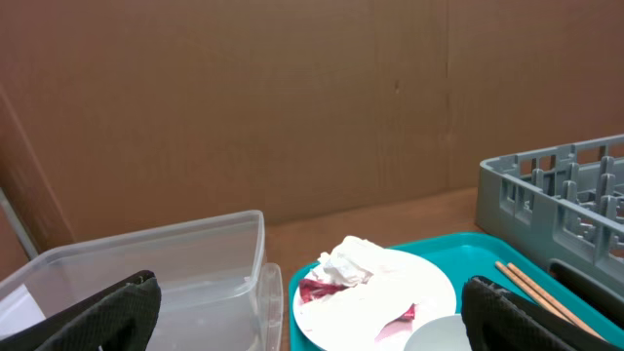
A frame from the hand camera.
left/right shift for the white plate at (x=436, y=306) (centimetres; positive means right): +13.7
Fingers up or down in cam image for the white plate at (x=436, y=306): down
